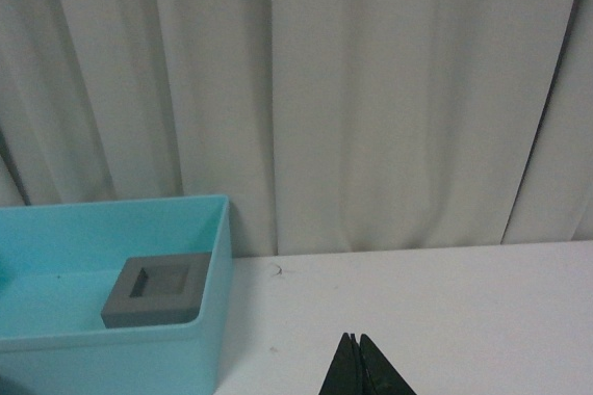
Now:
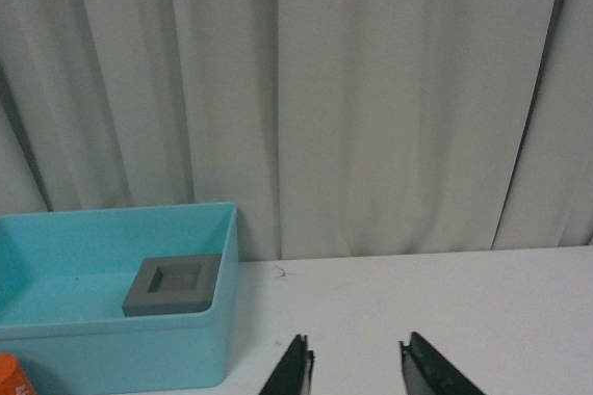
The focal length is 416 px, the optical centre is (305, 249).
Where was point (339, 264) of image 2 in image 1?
[339, 260]
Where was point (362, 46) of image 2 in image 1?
[366, 22]
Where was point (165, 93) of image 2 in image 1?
[148, 75]
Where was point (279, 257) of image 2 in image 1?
[275, 252]
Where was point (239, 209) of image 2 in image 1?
[232, 202]
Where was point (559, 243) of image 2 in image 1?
[573, 237]
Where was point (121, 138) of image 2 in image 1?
[100, 126]
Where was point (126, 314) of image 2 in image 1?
[105, 324]
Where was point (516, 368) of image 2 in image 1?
[531, 377]
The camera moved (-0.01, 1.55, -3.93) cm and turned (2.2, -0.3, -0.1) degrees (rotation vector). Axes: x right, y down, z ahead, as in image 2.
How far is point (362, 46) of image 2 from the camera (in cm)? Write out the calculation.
Same point in image 1: (366, 22)
Lens distortion: small
Corrected for the turn = (366, 22) rotated by (-2.2, 0.3, 0.1) degrees = (367, 42)
Shift in x = 367 - 362 = 5 px, too small to triangulate
Depth by eye: about 45.8 cm
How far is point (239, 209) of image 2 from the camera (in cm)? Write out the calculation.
Same point in image 1: (232, 202)
Lens distortion: small
Corrected for the turn = (232, 202) rotated by (-2.2, 0.3, 0.1) degrees = (235, 218)
Shift in y = 218 - 209 = 9 px, too small to triangulate
Depth by eye: about 57.0 cm
